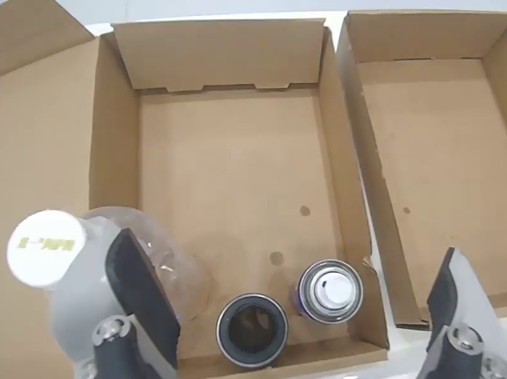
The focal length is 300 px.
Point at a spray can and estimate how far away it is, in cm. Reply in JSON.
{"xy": [330, 290], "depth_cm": 18.4}
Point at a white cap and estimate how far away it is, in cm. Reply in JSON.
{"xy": [47, 256], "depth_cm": 10.8}
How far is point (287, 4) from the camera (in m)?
1.402
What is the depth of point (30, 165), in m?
0.253
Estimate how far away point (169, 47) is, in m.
0.290
